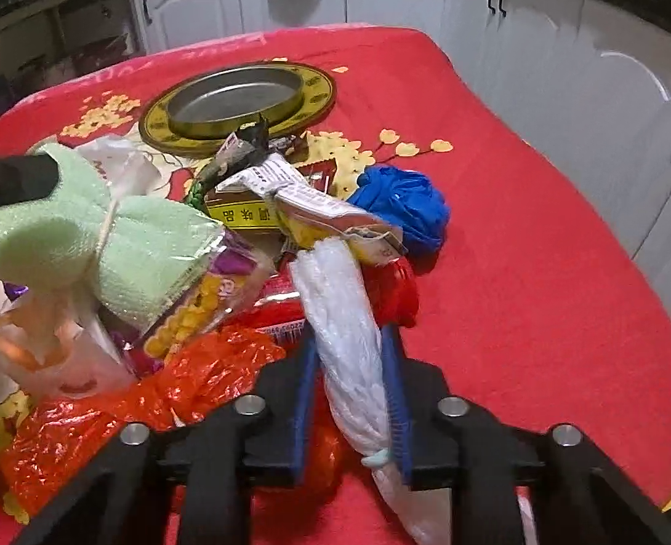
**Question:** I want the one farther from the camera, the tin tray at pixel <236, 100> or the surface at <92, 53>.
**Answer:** The surface at <92, 53>

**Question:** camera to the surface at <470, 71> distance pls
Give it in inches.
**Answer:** Approx. 46.9 inches

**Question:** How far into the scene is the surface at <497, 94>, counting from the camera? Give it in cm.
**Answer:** Approx. 105.9 centimeters

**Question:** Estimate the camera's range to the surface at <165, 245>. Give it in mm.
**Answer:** Approx. 148 millimeters

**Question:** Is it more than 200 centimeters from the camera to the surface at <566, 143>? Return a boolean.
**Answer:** False

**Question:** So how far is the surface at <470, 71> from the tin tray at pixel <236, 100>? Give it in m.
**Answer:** Approx. 1.181 meters

